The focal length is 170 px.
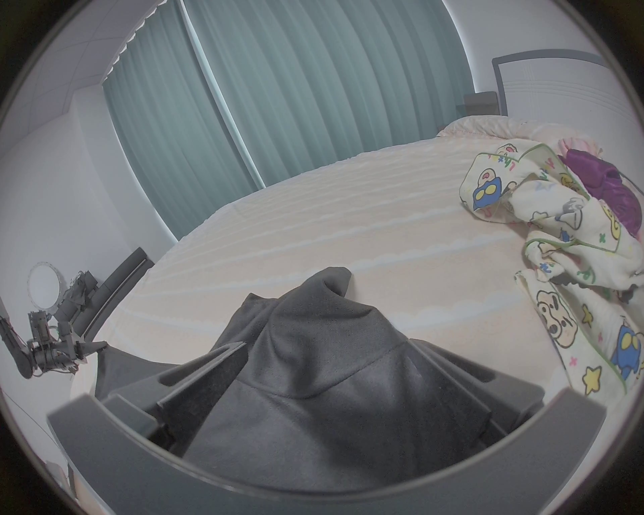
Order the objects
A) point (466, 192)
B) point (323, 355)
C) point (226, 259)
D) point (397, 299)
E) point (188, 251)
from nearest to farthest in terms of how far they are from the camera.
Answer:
point (323, 355) → point (397, 299) → point (466, 192) → point (226, 259) → point (188, 251)

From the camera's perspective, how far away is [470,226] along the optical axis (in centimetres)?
17.1

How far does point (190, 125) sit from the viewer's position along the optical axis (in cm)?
103.4

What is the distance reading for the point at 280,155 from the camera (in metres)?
1.187

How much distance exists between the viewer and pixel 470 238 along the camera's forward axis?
15.8 centimetres

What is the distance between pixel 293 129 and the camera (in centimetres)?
105.9

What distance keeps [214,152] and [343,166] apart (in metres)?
1.230

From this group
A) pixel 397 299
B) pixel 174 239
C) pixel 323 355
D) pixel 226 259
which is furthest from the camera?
pixel 174 239

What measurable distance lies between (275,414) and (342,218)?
280 mm

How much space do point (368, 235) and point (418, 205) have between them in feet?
0.340

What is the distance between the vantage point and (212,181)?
1.374 meters

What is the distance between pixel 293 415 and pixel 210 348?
0.135m

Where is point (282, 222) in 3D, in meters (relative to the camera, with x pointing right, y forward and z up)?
(-0.092, 0.395, 0.082)

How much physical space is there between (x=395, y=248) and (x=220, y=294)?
0.863ft

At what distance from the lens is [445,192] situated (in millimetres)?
248

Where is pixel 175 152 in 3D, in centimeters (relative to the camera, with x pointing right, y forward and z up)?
(-138.8, 117.9, 99.7)

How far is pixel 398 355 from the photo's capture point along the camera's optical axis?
0.292 ft

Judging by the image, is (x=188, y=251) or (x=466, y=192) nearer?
(x=466, y=192)

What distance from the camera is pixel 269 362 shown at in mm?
123

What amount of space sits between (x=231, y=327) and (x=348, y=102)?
1351 mm

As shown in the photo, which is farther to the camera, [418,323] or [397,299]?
[397,299]

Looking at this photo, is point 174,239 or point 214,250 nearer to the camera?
point 214,250

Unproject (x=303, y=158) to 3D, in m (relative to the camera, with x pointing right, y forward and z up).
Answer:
(-0.139, 1.185, 0.737)
